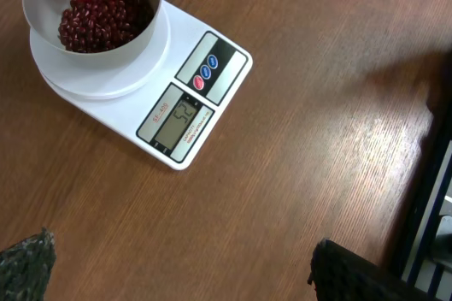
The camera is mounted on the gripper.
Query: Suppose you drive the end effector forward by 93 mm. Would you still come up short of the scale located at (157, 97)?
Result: yes
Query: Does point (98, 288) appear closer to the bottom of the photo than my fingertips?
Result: yes
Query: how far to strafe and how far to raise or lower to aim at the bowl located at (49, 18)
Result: left by 132 mm; up by 73 mm
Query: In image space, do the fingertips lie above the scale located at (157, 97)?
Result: no
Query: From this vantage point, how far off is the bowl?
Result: 262 mm
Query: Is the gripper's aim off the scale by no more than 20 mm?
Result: no
